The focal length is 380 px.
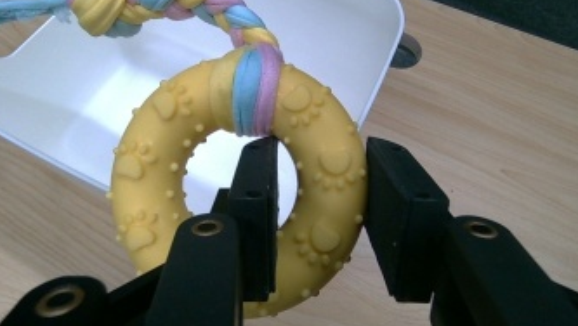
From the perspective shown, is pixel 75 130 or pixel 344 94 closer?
pixel 344 94

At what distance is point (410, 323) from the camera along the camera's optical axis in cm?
28.1

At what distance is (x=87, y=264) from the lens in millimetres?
300

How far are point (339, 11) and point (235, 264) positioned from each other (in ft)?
0.770

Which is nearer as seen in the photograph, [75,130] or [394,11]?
[394,11]

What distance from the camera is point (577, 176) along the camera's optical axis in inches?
13.04

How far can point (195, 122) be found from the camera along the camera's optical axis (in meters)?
0.097

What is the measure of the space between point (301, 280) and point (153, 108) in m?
0.057

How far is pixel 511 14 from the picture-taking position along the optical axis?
1.285 m

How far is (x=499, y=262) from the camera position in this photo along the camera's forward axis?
0.202 ft

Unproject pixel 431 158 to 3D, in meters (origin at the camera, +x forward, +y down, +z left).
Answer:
(0.338, -0.004, -0.128)

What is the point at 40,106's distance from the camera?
0.314 m

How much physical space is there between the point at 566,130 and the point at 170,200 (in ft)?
1.272

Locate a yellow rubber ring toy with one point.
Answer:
(184, 156)

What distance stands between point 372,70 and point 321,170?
0.194 meters

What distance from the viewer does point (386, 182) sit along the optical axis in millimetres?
84

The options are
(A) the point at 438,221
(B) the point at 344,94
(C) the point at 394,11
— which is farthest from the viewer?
(B) the point at 344,94

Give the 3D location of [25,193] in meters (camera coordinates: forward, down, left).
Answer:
(0.324, 0.026, 0.227)
